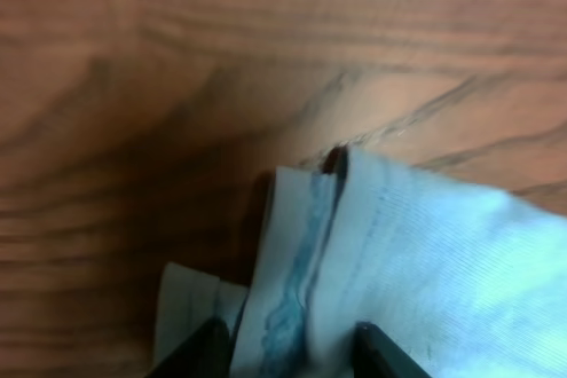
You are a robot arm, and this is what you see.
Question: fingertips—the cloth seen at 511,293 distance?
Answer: 5.9 cm.

